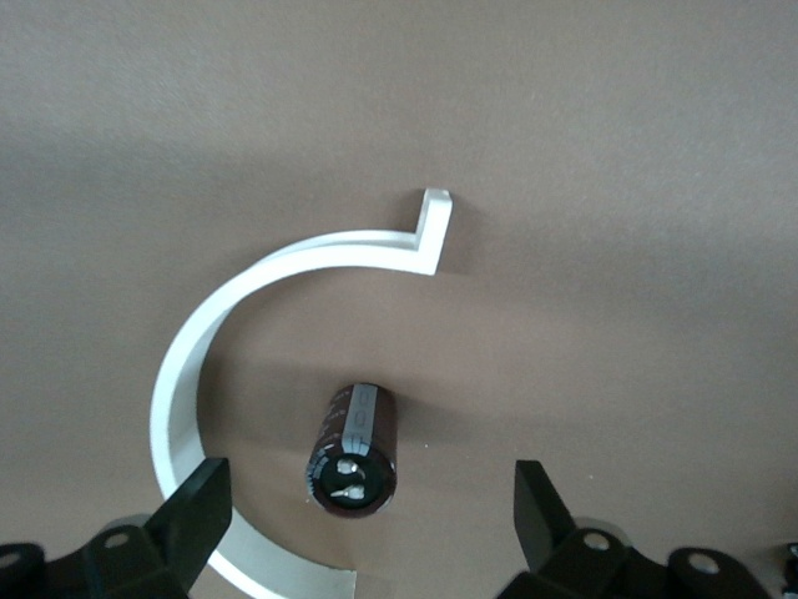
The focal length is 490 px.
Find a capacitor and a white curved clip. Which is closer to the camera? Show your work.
Capacitor: pixel (350, 474), depth ≈ 15.3 cm
White curved clip: pixel (251, 560), depth ≈ 19.9 cm
Depths: 15.3 < 19.9
Closer to the camera: capacitor
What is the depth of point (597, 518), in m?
0.210
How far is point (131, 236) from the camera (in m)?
0.179
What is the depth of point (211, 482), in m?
0.137
